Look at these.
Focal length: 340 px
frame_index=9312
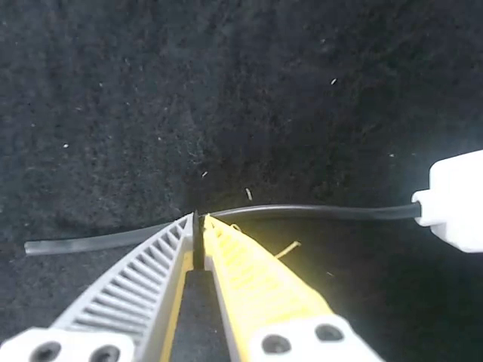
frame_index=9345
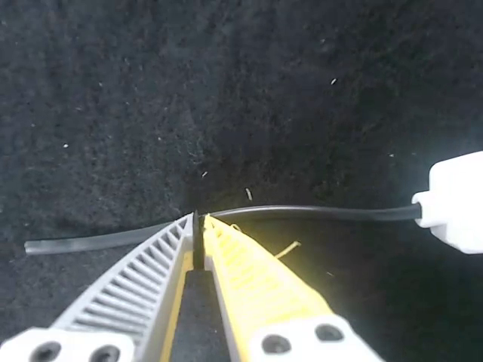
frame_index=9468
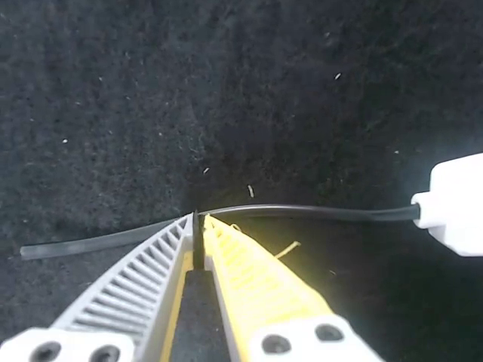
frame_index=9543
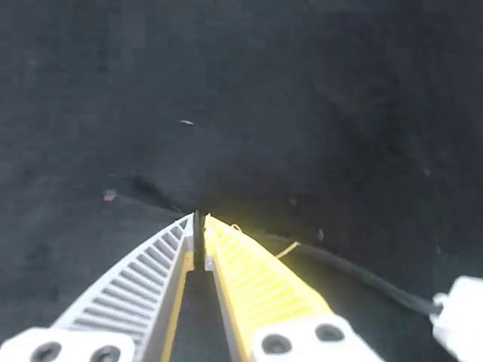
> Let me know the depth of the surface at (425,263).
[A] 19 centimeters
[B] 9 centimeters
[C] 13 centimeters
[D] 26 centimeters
[C]
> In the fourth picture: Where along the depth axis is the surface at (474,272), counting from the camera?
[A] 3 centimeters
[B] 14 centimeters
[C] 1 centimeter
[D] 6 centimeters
[B]
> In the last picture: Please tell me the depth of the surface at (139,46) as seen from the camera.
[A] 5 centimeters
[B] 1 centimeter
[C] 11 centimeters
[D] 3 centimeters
[C]
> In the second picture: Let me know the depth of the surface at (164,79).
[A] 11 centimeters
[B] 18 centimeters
[A]
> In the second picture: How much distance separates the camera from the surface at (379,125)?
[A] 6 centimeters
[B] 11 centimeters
[B]
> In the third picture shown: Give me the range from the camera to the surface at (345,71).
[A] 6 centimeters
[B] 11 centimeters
[B]
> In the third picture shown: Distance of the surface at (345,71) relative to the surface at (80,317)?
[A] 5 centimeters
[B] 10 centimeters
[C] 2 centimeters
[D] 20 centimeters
[B]
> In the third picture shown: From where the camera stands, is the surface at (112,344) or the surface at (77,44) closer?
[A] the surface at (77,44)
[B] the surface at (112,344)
[B]
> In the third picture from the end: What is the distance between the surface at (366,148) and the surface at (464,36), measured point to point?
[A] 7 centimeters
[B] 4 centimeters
[B]
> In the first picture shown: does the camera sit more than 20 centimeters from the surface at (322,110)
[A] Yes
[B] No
[B]
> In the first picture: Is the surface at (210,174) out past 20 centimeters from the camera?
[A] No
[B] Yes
[A]
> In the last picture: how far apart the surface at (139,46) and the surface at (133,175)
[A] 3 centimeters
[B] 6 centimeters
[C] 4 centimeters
[C]
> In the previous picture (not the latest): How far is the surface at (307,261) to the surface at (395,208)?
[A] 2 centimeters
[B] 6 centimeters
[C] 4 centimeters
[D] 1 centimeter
[C]
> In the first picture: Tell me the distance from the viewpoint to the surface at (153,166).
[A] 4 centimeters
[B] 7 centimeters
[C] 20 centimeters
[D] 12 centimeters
[D]
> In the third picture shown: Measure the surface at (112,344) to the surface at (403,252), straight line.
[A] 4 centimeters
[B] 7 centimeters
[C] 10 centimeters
[C]
